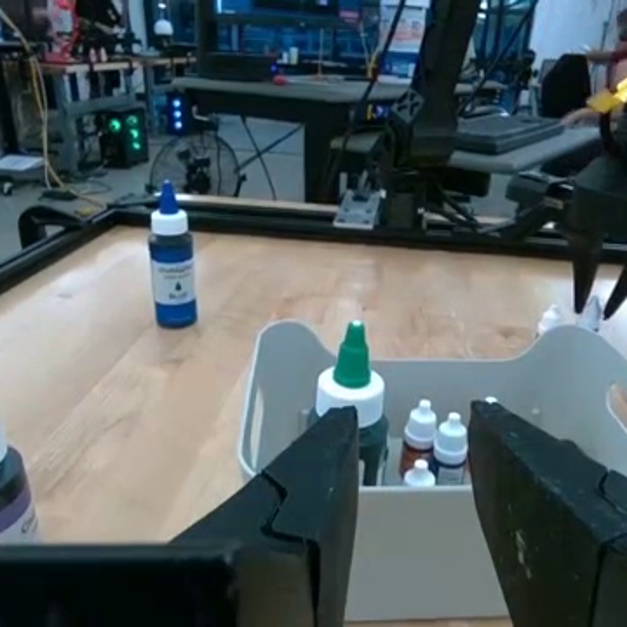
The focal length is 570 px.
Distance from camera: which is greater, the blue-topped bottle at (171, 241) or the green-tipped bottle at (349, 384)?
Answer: The blue-topped bottle
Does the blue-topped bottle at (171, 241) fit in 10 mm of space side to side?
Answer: No
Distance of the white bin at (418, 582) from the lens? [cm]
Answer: About 22.6 cm
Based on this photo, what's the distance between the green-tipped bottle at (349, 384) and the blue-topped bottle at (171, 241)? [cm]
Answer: About 25.0 cm
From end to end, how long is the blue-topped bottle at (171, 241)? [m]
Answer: About 0.114 m
